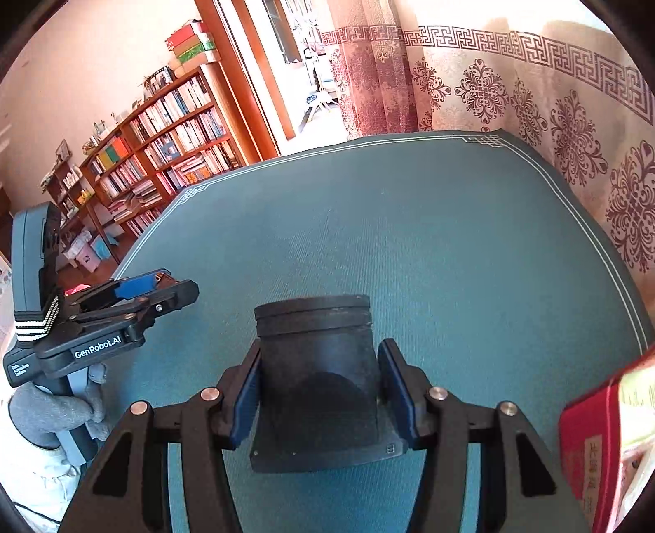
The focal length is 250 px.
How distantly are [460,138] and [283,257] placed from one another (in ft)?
1.288

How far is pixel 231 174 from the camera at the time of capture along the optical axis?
1.714 ft

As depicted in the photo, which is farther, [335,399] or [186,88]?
[186,88]

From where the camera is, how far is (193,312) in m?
0.231

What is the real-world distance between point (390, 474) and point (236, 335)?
16.0cm

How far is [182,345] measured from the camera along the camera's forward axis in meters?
0.205

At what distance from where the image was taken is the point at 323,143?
2.343m

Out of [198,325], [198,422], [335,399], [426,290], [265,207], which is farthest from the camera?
[265,207]

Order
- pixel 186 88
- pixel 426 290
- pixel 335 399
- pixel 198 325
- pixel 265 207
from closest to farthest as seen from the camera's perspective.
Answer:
1. pixel 335 399
2. pixel 426 290
3. pixel 198 325
4. pixel 265 207
5. pixel 186 88

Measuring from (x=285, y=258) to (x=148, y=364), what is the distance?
0.187 meters

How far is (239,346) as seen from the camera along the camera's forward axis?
19.0 centimetres

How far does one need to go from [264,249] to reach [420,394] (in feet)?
0.757

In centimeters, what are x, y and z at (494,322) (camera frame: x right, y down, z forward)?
(11.9, 3.8, 14.8)

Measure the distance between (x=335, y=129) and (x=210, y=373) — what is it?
2.897m

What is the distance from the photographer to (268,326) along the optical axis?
99 mm

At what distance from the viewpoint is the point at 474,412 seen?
0.068 m

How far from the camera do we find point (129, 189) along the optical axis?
1.623 meters

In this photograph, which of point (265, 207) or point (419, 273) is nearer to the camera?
point (419, 273)

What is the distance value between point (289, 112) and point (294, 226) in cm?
283.5

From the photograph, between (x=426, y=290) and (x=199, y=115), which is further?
(x=199, y=115)

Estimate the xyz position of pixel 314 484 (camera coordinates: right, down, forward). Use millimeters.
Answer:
(-7, 129, 108)

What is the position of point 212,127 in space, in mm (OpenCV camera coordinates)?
(-731, -906, 1328)

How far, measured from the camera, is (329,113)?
3105mm
